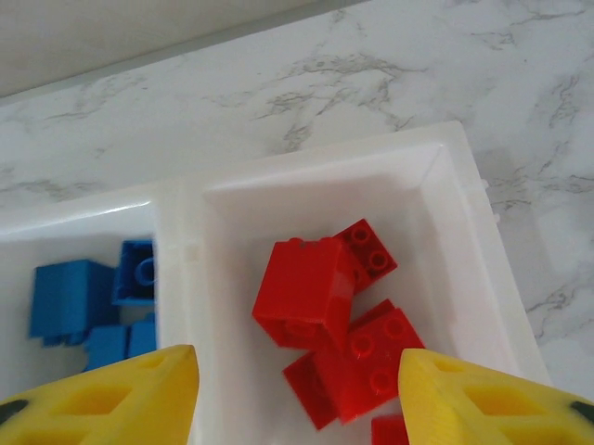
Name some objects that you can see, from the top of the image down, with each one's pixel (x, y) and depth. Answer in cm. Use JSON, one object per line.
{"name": "white plastic bin", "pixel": [421, 190], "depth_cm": 18.2}
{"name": "red toy block", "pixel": [370, 260], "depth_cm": 18.7}
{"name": "blue toy block", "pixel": [135, 277], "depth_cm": 18.3}
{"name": "blue toy block", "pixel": [71, 298], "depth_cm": 19.0}
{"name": "red toy block", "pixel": [303, 300], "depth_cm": 15.0}
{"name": "blue toy block", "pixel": [142, 340], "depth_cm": 18.1}
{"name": "blue toy block", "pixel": [105, 346], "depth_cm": 18.2}
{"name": "red toy block", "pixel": [302, 375], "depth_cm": 17.2}
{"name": "red toy block", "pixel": [358, 379], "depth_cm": 15.4}

